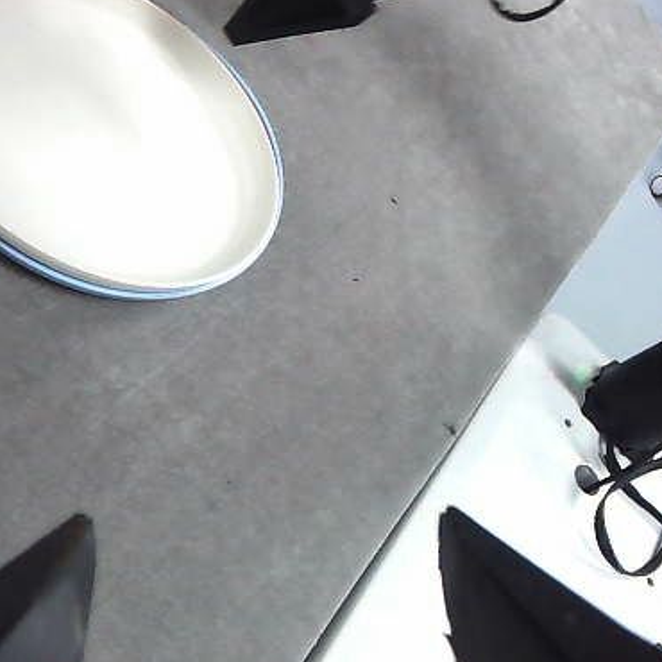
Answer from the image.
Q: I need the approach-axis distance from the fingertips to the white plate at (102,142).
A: Approx. 35 cm
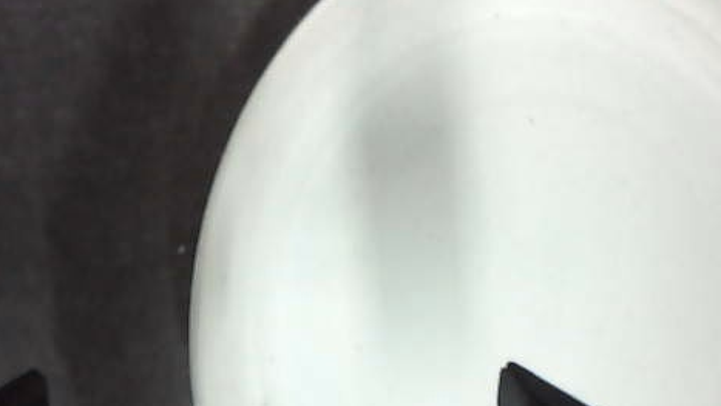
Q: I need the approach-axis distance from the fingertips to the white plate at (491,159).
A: Approx. 8 cm
